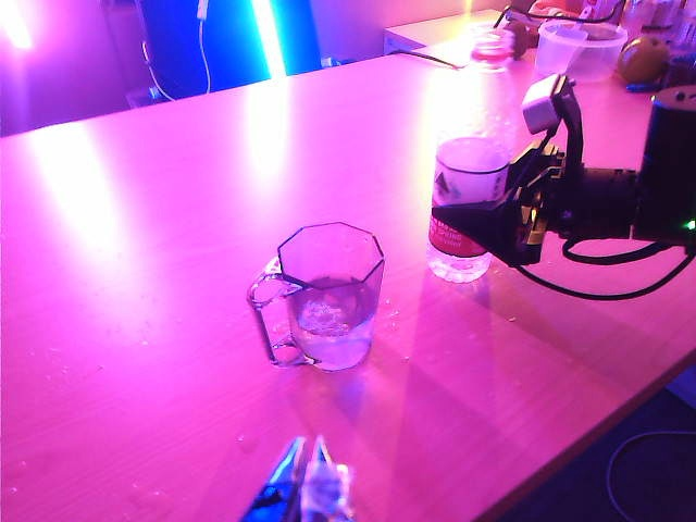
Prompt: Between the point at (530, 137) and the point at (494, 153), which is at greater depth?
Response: The point at (530, 137)

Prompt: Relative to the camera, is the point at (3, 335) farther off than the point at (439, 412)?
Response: Yes

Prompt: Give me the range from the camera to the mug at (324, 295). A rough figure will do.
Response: 0.36 metres

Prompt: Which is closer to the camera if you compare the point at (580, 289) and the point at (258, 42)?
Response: The point at (580, 289)

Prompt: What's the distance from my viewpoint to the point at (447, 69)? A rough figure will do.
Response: 1.00 metres

